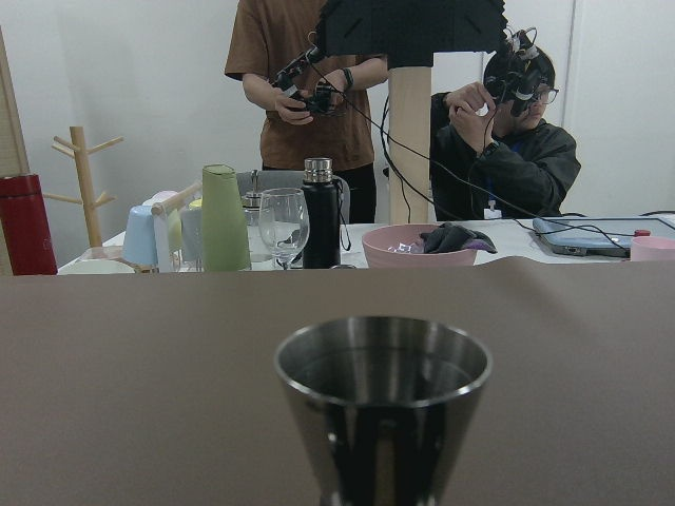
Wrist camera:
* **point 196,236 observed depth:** 78 cm.
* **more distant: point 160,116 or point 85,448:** Point 160,116.
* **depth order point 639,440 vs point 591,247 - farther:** Point 591,247.
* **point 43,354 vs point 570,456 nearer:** Point 570,456.
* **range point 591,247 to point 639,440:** 77 cm.
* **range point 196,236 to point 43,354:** 35 cm.
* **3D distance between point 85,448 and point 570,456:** 31 cm.
